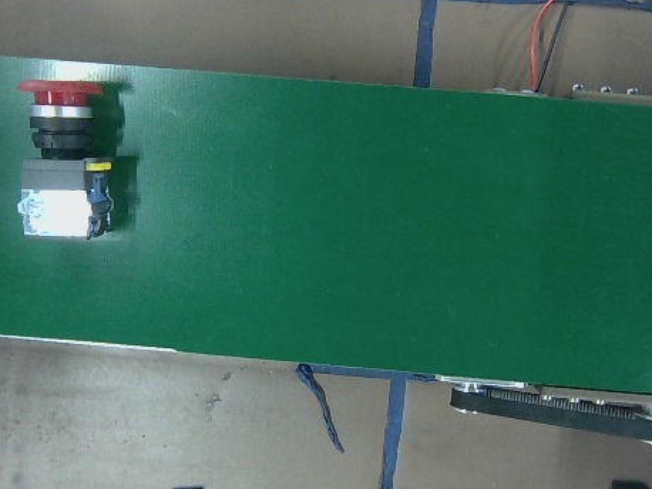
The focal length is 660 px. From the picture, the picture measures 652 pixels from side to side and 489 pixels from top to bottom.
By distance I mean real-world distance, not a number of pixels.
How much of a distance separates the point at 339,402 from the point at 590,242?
188 mm

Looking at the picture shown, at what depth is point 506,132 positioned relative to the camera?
13.39 inches

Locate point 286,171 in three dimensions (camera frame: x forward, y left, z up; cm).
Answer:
(35.1, 2.1, 3.9)

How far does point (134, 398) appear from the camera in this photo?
43.6 centimetres

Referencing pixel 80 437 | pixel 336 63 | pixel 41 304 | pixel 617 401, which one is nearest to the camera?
pixel 617 401

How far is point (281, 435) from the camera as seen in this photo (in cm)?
43.0

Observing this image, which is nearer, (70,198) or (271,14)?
(70,198)

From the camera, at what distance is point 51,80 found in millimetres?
357

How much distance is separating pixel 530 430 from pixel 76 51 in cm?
37.7

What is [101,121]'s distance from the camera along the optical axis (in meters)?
0.36

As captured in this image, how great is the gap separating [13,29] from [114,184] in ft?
0.49

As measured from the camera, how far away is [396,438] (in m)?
0.42

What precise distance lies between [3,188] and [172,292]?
4.22 inches

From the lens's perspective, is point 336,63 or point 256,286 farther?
point 336,63

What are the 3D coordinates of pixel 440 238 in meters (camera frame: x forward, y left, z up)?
(0.346, -0.061, 0.003)

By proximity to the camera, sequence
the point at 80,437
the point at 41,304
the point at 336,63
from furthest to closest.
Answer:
the point at 80,437, the point at 336,63, the point at 41,304

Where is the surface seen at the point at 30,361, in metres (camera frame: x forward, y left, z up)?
(0.440, 0.193, -0.077)

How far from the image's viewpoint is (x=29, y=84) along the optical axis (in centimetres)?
35.8

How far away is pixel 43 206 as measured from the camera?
343mm

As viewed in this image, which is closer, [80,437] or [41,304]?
[41,304]

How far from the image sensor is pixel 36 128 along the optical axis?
13.82 inches

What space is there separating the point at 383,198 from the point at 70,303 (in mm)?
178

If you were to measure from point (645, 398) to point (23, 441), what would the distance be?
0.39m
